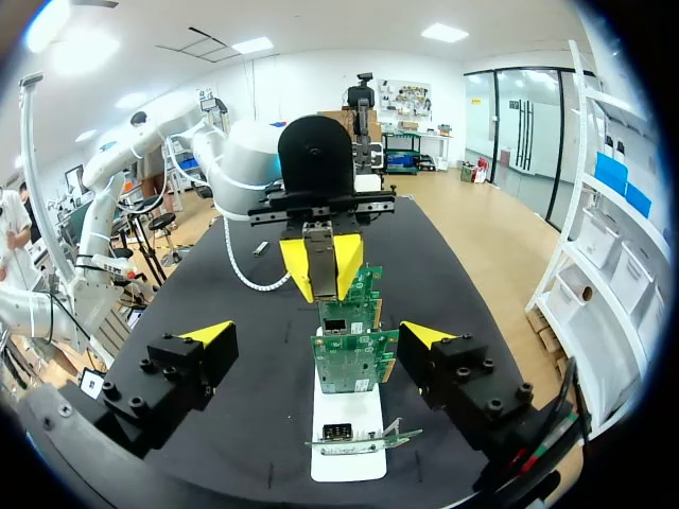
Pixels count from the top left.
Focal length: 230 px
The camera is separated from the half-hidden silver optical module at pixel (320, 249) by 123mm.
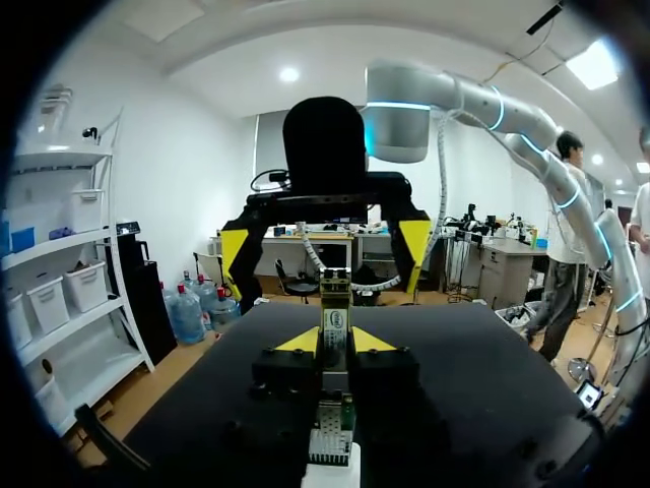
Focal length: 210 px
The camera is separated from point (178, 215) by 1743mm.
